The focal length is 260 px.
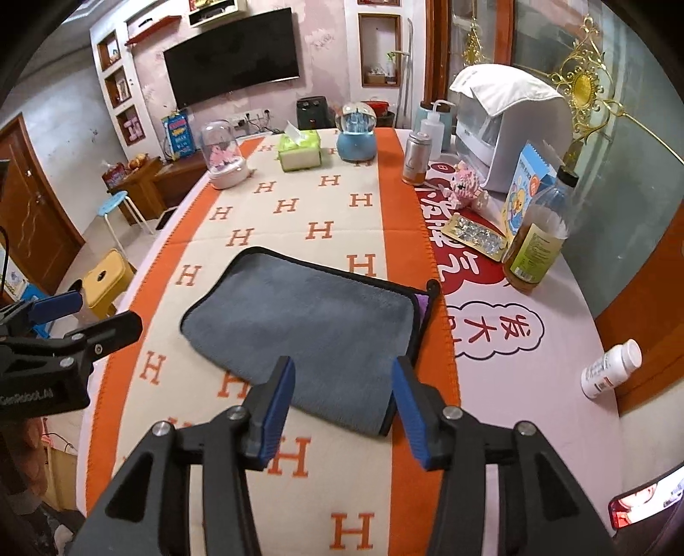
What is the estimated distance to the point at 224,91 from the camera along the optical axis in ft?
4.766

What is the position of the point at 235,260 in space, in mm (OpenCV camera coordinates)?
(-165, -52, 375)

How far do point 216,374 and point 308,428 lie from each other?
137 millimetres

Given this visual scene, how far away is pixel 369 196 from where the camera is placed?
0.495 meters

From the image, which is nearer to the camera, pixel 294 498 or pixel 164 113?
pixel 294 498

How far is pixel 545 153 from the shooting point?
27.4 centimetres

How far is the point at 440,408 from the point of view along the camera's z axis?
78mm

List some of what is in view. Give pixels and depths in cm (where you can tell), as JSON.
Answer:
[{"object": "white pill bottle", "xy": [611, 368]}, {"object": "snow globe", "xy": [357, 133], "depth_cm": 54.1}, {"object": "white appliance", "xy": [509, 128], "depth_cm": 35.8}, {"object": "honey jar", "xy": [535, 248], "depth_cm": 28.1}, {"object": "blister pack", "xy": [475, 235], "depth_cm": 40.7}, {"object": "glass dome", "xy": [225, 158]}]

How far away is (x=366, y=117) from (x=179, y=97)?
2.093 m

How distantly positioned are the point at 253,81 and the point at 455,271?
2091 millimetres

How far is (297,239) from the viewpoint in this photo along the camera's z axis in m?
0.432

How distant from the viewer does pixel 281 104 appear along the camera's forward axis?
165.0cm

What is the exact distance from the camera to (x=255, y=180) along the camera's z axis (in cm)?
57.6

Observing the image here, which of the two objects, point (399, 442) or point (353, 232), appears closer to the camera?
point (399, 442)

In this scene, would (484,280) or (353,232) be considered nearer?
(484,280)

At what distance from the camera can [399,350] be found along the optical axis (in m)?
0.289

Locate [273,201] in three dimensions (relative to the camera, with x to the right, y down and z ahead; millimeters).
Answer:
(-146, -194, 510)

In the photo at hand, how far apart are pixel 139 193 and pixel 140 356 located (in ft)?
7.322
